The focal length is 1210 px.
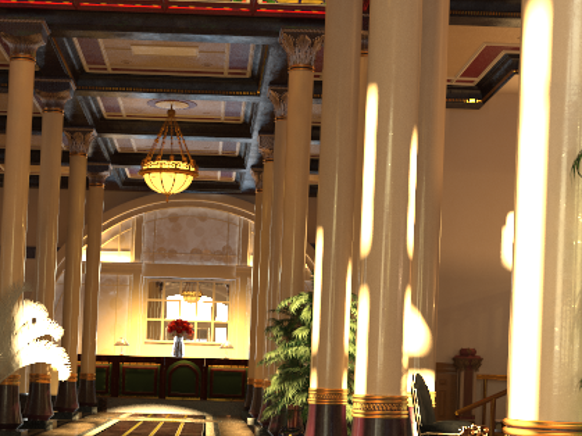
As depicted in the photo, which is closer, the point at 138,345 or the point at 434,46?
the point at 434,46

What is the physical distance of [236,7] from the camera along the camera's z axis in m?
17.2

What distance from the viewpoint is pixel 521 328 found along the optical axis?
388 centimetres

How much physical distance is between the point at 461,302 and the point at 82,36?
8.67 meters

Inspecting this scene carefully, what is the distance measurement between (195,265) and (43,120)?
42.8 ft

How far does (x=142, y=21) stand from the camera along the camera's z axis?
57.8 feet

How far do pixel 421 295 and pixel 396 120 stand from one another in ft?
11.9

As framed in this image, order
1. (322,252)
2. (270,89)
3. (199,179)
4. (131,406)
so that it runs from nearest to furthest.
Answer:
(322,252), (270,89), (131,406), (199,179)

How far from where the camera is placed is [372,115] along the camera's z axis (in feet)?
26.5

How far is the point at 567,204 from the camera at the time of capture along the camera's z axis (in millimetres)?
3842

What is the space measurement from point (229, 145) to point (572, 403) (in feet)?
79.2

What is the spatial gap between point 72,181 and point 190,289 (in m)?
9.22

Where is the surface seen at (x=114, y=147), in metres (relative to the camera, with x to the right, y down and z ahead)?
(-4.09, -1.60, 28.14)

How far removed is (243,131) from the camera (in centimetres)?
2526

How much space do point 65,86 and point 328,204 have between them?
10.1m

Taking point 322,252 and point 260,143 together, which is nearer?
point 322,252

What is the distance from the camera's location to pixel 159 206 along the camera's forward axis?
33087mm

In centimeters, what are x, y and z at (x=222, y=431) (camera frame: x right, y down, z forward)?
(-112, 377, 2106)

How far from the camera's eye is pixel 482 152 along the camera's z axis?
22.6m

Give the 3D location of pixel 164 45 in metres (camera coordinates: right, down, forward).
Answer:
(-2.03, -2.72, 19.46)

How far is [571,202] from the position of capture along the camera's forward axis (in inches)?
151

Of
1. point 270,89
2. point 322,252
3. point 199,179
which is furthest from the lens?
point 199,179

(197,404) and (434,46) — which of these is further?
(197,404)
